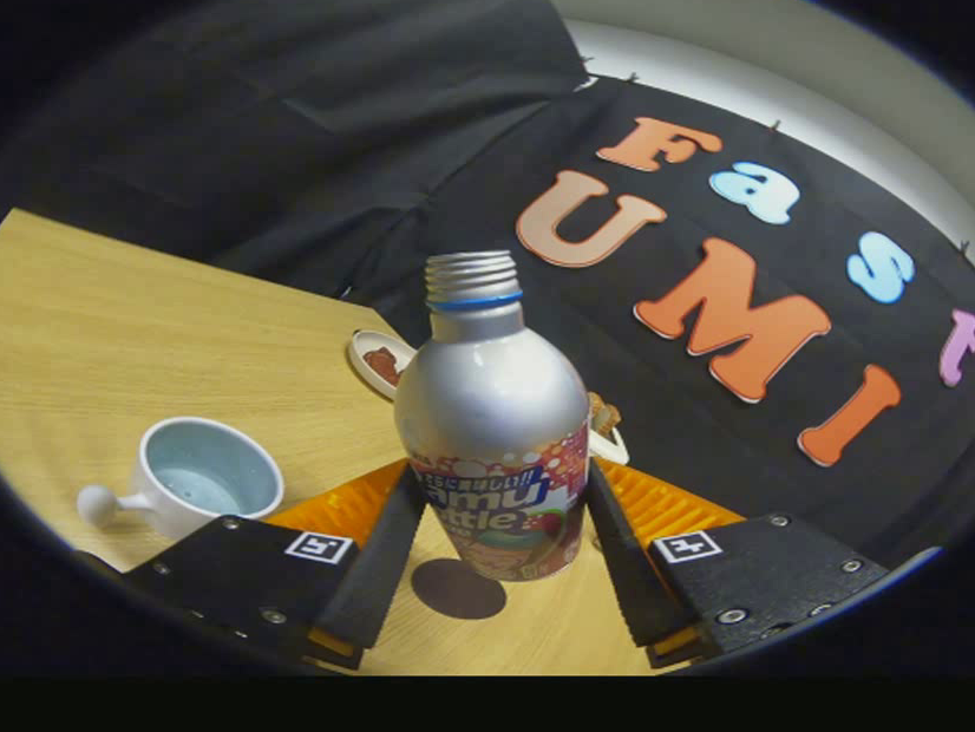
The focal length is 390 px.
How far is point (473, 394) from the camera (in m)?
0.10
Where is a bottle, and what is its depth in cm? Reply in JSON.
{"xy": [492, 402], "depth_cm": 10.1}
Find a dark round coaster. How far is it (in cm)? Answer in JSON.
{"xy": [456, 590], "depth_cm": 29.5}
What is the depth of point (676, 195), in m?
0.80
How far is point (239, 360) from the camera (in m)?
0.37
